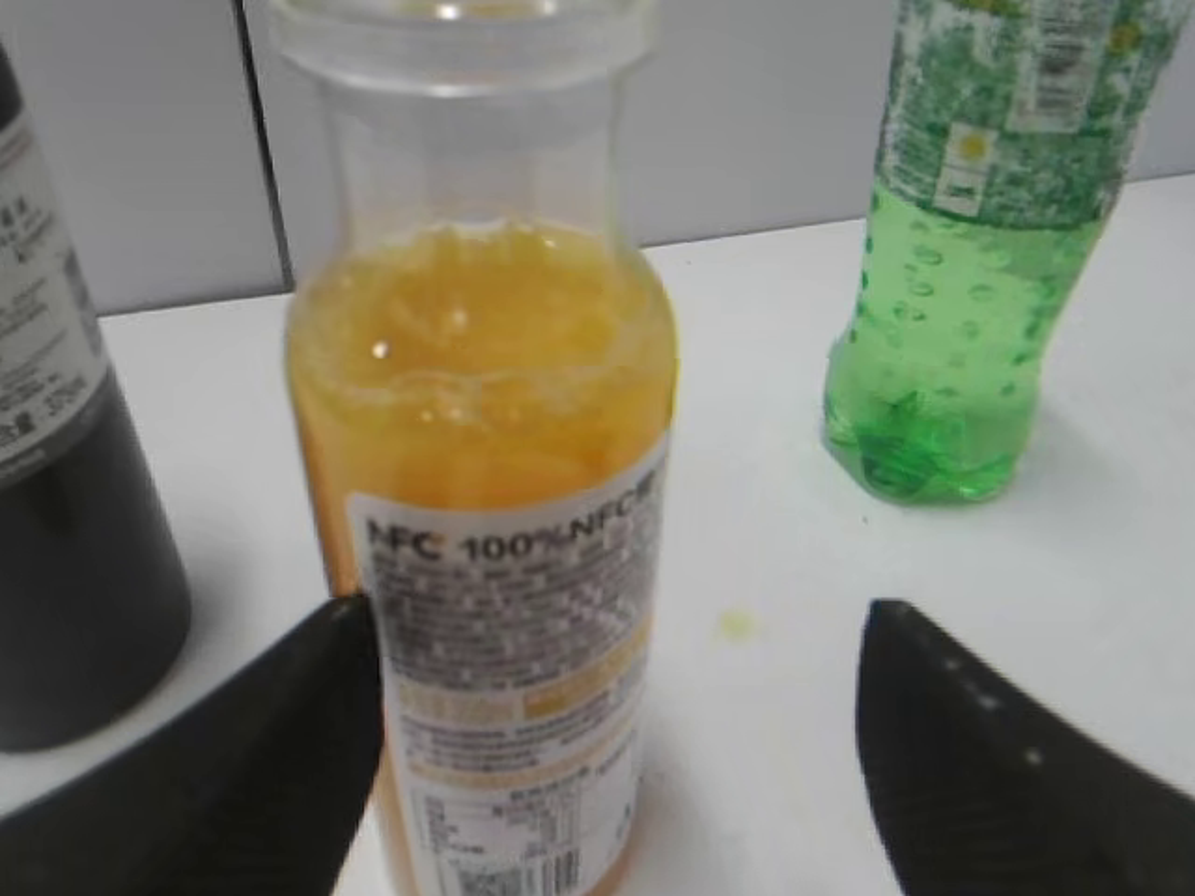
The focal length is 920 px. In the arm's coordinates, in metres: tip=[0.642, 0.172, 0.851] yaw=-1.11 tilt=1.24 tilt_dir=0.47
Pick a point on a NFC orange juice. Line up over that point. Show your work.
NFC orange juice: pixel (488, 560)
Spot straight below the gripper: (617, 773)
Error right in the image ≈ -0.014 m
Error up in the image ≈ 0.000 m
Image right, in the arm's axes = (cos(yaw), sin(yaw)) = (cos(-1.11), sin(-1.11)) = (0.445, -0.896)
Image up, in the arm's axes = (-sin(yaw), cos(yaw)) = (0.896, 0.445)
Move = error right * image right + error up * image up = -0.014 * (0.445, -0.896) + 0.000 * (0.896, 0.445) = (-0.006, 0.013) m
Target = tip + move = (0.642, 0.172) + (-0.006, 0.013) = (0.636, 0.185) m
Length of the move = sqrt((-0.006)^2 + 0.013^2) = 0.014 m
Lined up before the move (within 0.02 m)? 0.014 < 0.02, so yes
